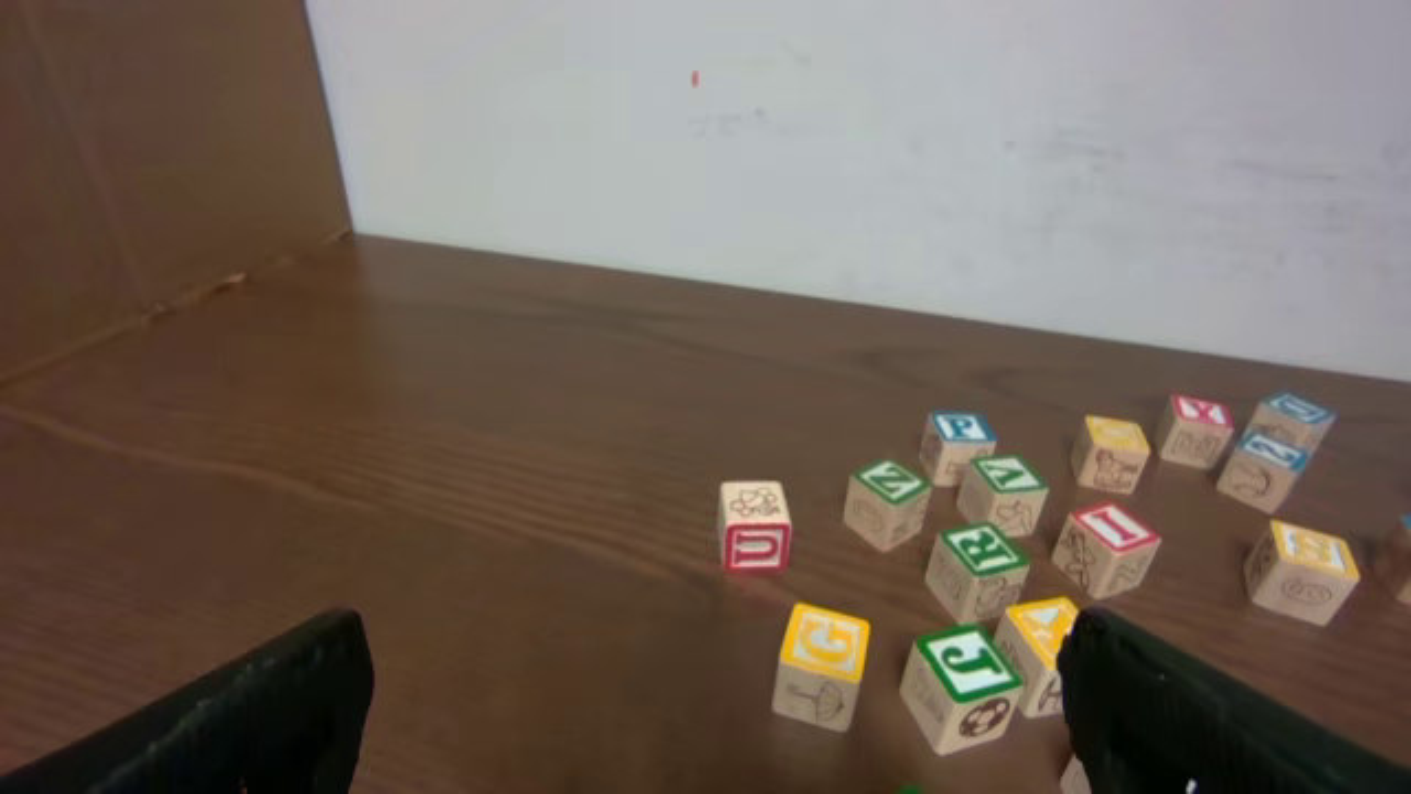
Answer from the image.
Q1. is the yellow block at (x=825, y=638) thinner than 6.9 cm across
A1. Yes.

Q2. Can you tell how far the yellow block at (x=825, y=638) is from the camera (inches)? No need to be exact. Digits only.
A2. 10

